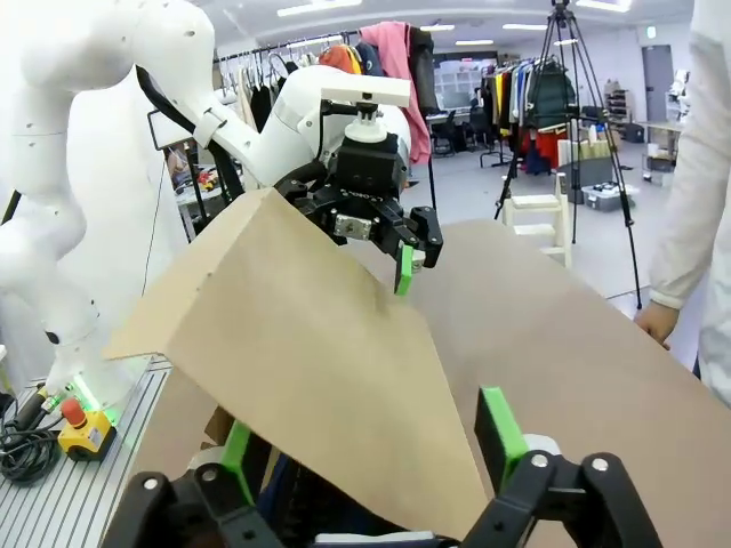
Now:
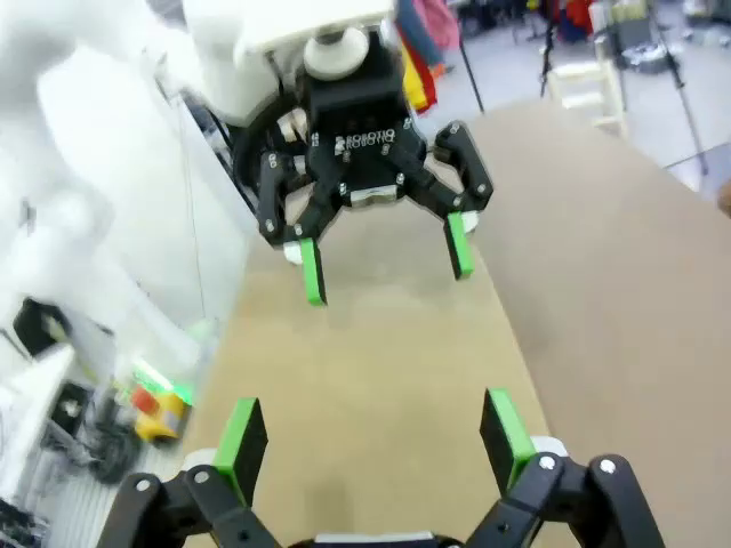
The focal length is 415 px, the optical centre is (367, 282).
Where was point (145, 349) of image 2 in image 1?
[84, 365]
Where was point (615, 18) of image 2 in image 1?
[580, 154]
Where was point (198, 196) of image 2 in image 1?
[155, 243]
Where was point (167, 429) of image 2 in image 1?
[90, 445]
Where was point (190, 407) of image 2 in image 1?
[114, 430]
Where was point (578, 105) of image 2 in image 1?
[529, 233]
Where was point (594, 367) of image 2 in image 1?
hidden
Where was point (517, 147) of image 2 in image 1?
[465, 253]
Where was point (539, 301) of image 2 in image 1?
[464, 374]
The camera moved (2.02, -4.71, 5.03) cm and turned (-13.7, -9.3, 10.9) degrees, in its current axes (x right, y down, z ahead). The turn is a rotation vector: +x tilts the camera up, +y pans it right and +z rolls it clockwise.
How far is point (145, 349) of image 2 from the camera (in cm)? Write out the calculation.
In image 1: (84, 365)
Lens distortion: too large to triangulate
Depth ~ 66.7 cm
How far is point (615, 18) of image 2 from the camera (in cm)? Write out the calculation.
In image 1: (580, 154)
Lens distortion: too large to triangulate
Depth ~ 234.5 cm
